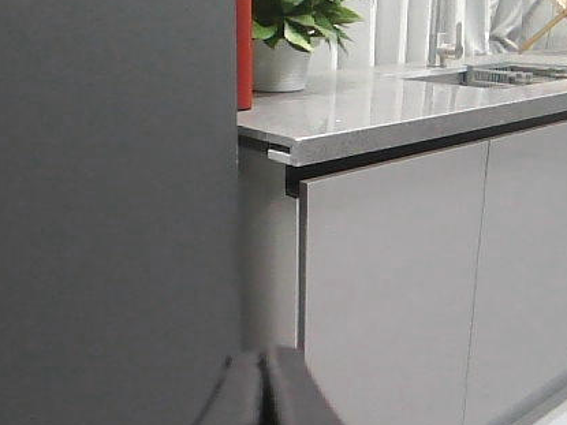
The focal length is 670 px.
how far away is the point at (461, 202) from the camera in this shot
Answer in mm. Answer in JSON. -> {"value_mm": 1406}
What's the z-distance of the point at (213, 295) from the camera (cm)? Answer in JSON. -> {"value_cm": 87.0}
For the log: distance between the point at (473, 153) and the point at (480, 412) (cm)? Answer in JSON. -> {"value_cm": 66.3}
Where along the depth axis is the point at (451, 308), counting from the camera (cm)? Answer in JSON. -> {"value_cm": 145.1}
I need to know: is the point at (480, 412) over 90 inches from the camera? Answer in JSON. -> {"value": false}
